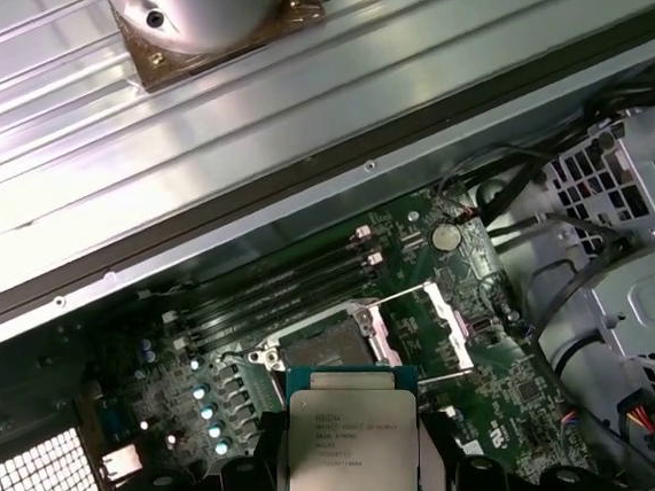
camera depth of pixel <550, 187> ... 34.3 cm.
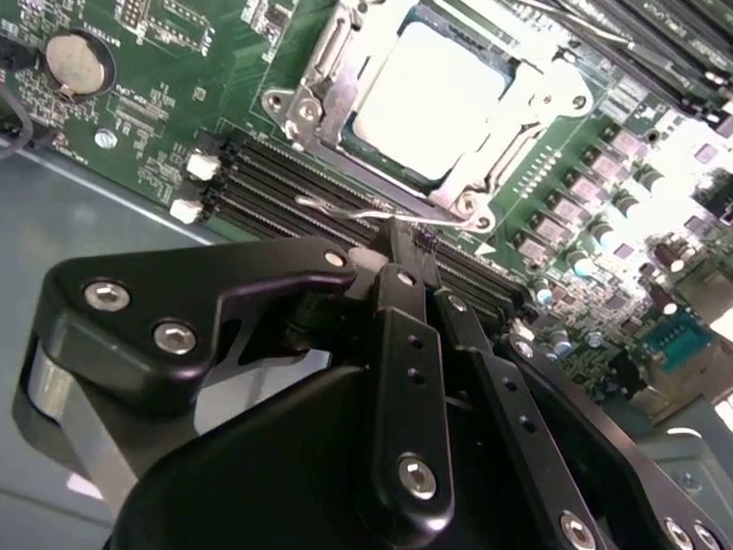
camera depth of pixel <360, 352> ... 10.0 cm.
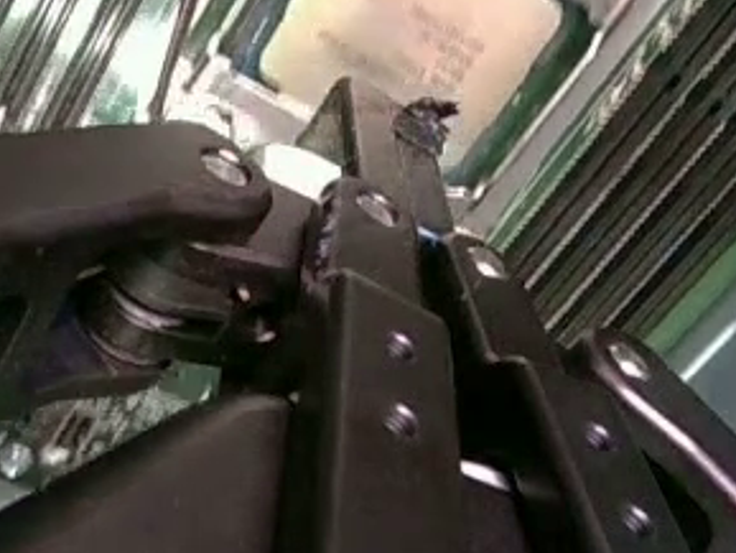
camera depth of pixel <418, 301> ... 11.0 cm.
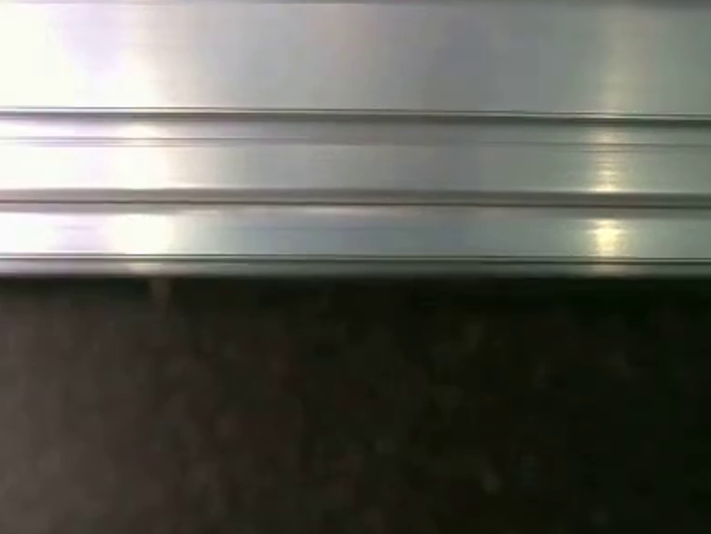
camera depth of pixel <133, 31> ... 20.0 cm.
